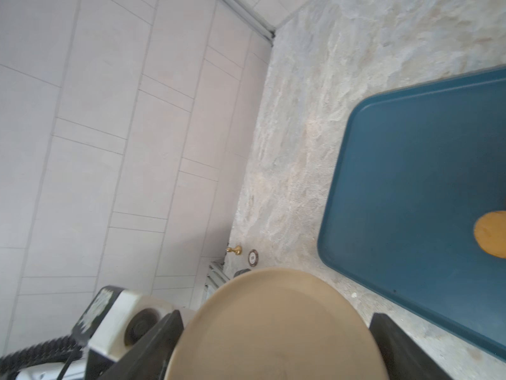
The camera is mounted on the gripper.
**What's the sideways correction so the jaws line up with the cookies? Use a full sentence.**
For the fingers to line up with the cookies, the hand should shift 8.7 inches right.

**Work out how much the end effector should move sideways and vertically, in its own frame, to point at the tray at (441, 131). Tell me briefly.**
Move the gripper 8.3 inches right and 1.6 inches up.

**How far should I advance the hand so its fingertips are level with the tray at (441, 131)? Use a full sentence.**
The forward offset of the tray from the gripper's fingertips along the gripper's pointing direction is 8.6 inches.

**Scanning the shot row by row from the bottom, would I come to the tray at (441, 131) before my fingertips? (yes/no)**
No.

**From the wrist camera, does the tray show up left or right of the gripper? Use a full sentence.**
Horizontally, the tray is offset from the gripper to the right.

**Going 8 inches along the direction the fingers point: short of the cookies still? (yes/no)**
no

